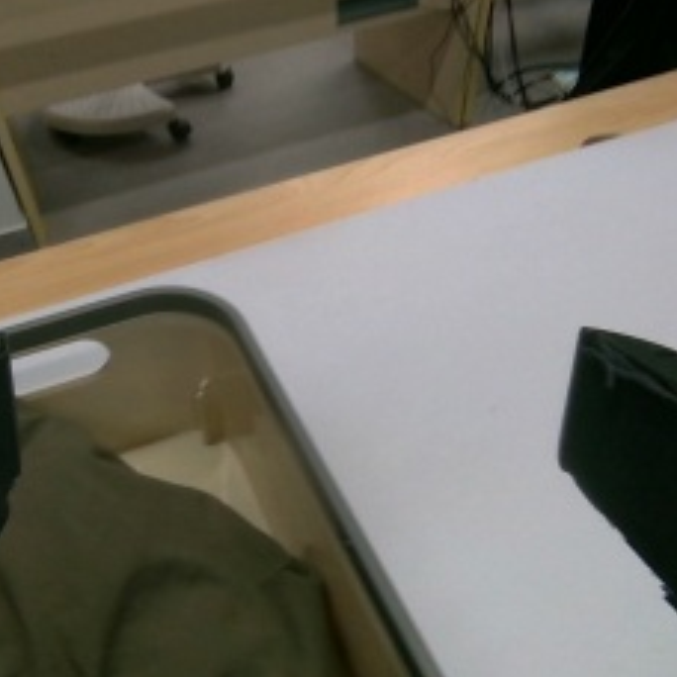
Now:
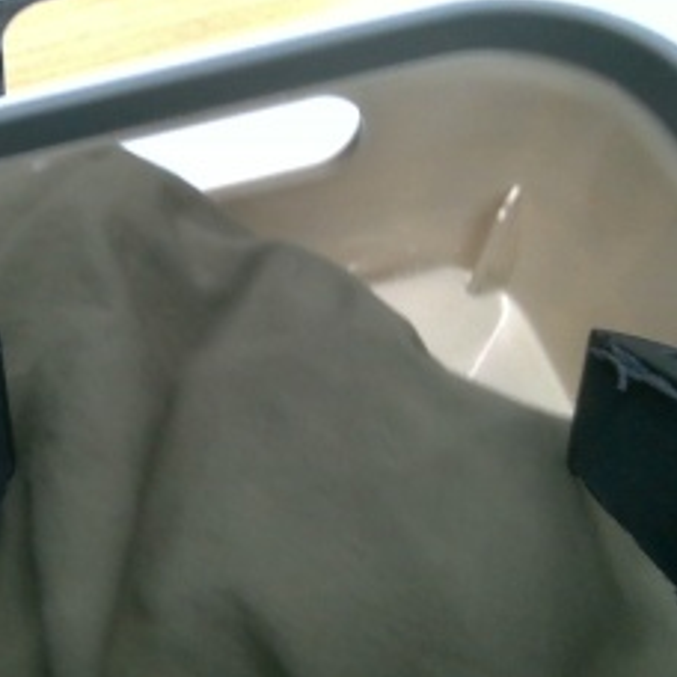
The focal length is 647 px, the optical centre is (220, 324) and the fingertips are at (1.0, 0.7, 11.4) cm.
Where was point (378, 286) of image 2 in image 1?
[142, 447]
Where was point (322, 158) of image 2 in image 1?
[91, 371]
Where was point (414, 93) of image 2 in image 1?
[132, 335]
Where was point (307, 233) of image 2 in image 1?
[93, 415]
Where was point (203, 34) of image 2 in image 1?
[60, 293]
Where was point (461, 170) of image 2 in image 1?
[173, 372]
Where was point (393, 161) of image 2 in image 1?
[132, 370]
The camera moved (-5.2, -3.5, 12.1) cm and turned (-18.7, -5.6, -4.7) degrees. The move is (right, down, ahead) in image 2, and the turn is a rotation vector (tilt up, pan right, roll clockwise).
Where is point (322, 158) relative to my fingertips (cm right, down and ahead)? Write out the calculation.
Same point in image 1: (91, 371)
Lens distortion: small
Without the rotation = (91, 371) rotated by (18.7, 5.6, 4.7) degrees = (158, 149)
Disparity in x = 158 - 322 = -164 px
Pixels from centre = 158 - 220 = -62 px
Depth = (focal length * move right - pixels from centre * move ahead) / disparity = (647 * (-5.2) - (-62) * 12.1) / (-164) = (-3364.4 - (-750.2)) / (-164) = -2614.2 / (-164) = 15.9 cm
Right of the camera = (x - centre x) * depth / focal length = (322 - 220) * 15.9 / 647 = 2.5 cm
Down from the camera = (y - centre y) * depth / focal length = (158 - 324) * 15.9 / 647 = -4.1 cm
From the fingertips = (right, down, depth) - fingertips = (2.5, -4.1, 15.9) - (1.0, 0.7, 11.4) = (1.5, -4.8, 4.5) cm
Between the fingers? no
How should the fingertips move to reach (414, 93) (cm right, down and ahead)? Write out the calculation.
Same point in image 1: (132, 335)
Lens distortion: small
Without the rotation = (132, 335) rotated by (18.7, 5.6, 4.7) degrees = (202, 113)
Disparity in x = 202 - 414 = -212 px
Pixels from centre = 202 - 220 = -18 px
Depth = (focal length * move right - pixels from centre * move ahead) / disparity = (647 * (-5.2) - (-18) * 12.1) / (-212) = (-3364.4 - (-217.8)) / (-212) = -3146.6 / (-212) = 14.8 cm
Right of the camera = (x - centre x) * depth / focal length = (414 - 220) * 14.8 / 647 = 4.4 cm
Down from the camera = (y - centre y) * depth / focal length = (93 - 324) * 14.8 / 647 = -5.3 cm
From the fingertips = (right, down, depth) - fingertips = (4.4, -5.3, 14.8) - (1.0, 0.7, 11.4) = (3.4, -6.0, 3.4) cm
Between the fingers? no
